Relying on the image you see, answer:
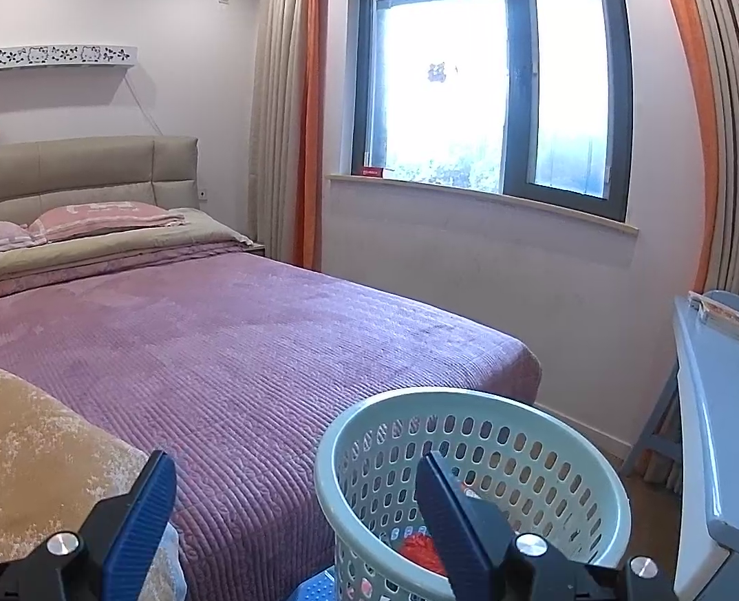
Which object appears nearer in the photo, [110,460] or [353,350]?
[110,460]

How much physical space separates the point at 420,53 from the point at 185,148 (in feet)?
4.68

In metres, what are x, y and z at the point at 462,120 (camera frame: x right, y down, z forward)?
(0.484, -0.892, 1.944)

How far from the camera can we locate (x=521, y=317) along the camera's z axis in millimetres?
1784

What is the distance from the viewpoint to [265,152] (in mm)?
2487

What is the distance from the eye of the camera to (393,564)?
205mm

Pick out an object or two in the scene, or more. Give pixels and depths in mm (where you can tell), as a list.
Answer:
- window (494, 96)
- bed (267, 350): 878 mm
- basket (395, 595)

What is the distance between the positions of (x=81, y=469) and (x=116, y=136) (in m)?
2.31

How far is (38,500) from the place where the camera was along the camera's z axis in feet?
0.56

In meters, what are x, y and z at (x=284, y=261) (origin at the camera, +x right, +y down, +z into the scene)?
(-0.502, -0.239, 2.499)

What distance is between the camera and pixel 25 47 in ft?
4.38

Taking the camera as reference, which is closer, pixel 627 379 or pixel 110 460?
pixel 110 460

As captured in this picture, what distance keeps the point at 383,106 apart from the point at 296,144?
548 mm

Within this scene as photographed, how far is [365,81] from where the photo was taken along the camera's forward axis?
2.23m

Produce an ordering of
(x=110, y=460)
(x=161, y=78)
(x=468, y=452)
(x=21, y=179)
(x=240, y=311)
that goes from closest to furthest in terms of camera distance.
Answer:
(x=110, y=460)
(x=468, y=452)
(x=240, y=311)
(x=21, y=179)
(x=161, y=78)

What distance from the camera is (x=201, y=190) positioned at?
8.174 ft

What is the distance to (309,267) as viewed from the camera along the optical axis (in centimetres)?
246.5

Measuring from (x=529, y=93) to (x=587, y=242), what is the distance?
2.385 ft
